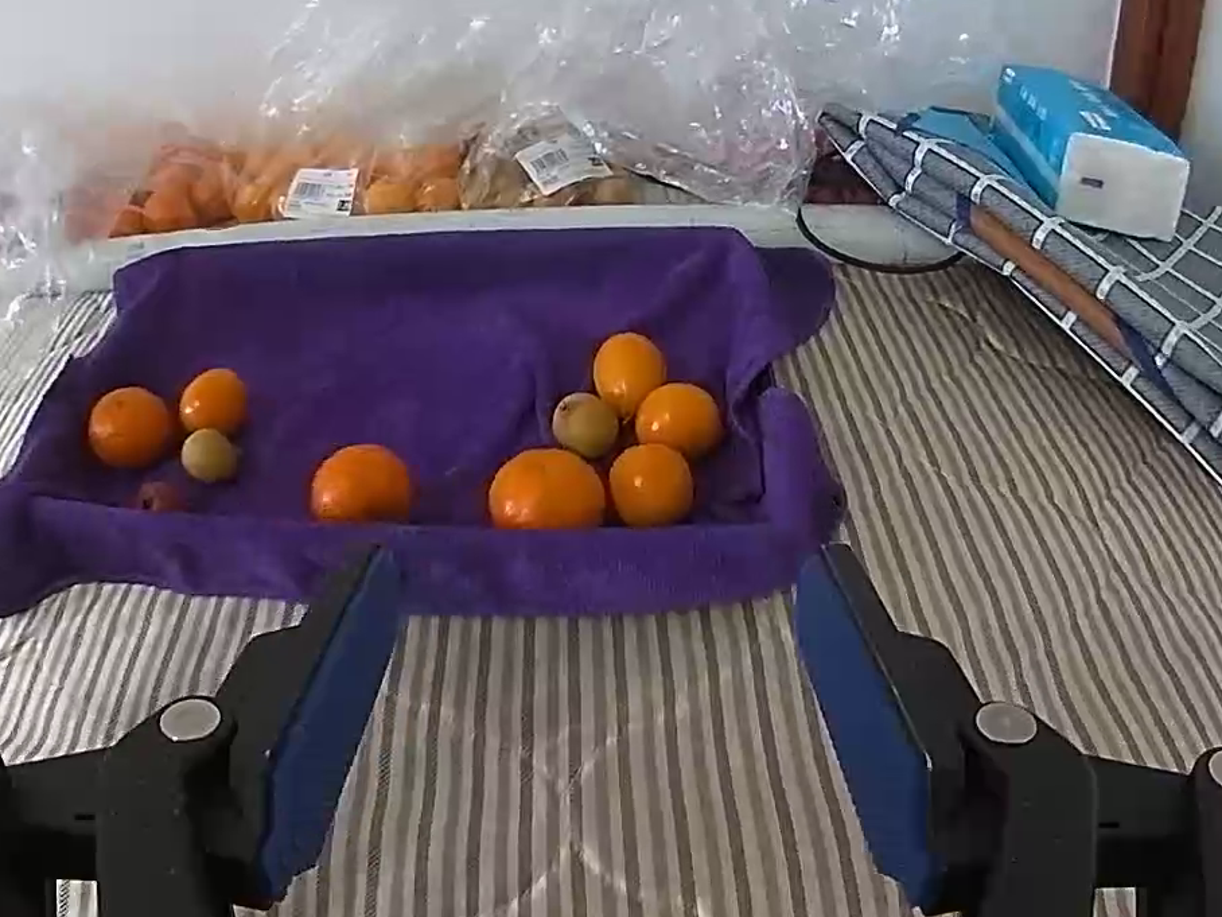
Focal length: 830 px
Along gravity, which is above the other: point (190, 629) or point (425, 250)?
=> point (425, 250)
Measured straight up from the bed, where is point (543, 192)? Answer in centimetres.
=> 3.2
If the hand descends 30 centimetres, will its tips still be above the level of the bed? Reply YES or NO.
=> NO
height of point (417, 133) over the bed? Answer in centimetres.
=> 4.9
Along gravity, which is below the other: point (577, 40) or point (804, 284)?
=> point (804, 284)
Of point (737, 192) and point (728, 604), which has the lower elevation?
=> point (728, 604)
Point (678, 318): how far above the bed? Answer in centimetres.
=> 1.5
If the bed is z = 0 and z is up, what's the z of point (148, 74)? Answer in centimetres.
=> 10.3
